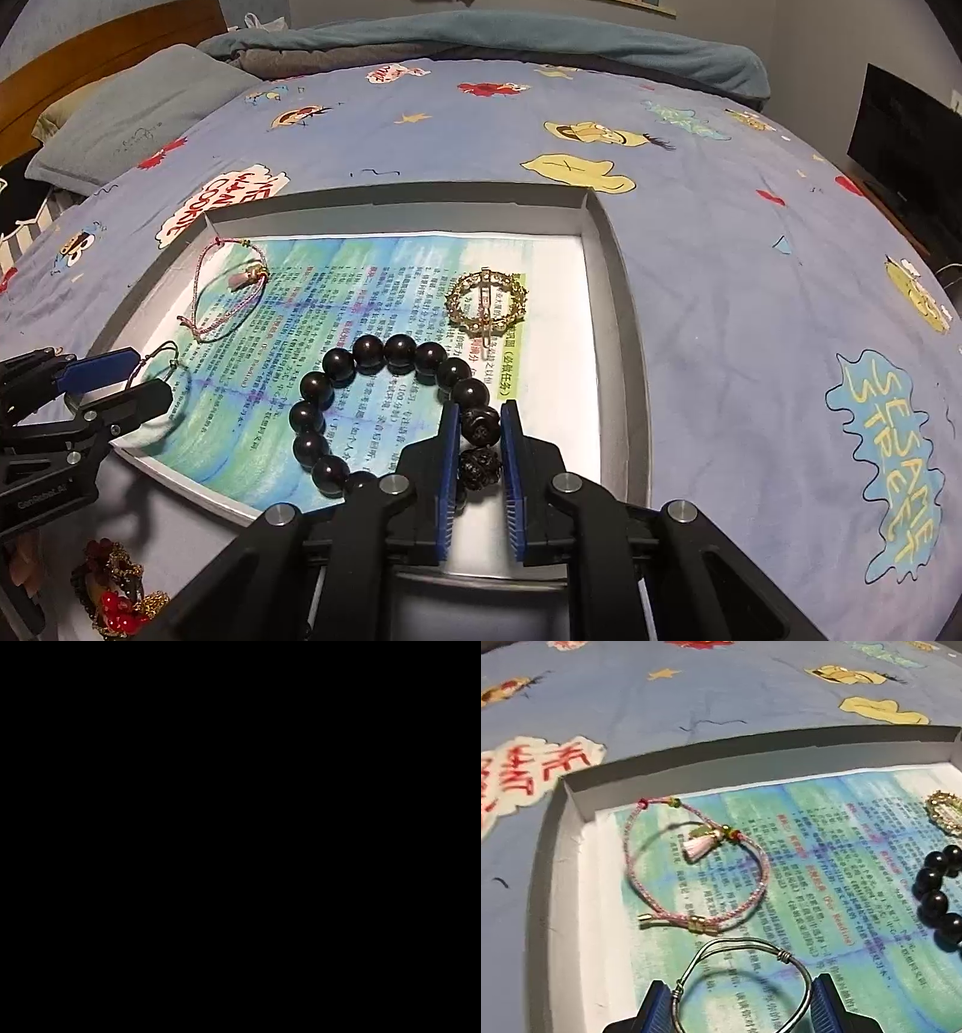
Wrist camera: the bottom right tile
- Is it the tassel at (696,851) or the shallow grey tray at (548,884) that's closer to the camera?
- The shallow grey tray sits closer.
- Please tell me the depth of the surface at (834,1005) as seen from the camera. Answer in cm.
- The depth is 9.3 cm.
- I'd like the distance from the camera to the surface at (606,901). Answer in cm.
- Approximately 16.9 cm.
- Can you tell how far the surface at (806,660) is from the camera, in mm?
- It's 515 mm away.
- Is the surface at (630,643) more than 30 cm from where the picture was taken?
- Yes.
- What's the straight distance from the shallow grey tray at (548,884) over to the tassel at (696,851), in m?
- I'd say 0.074 m.
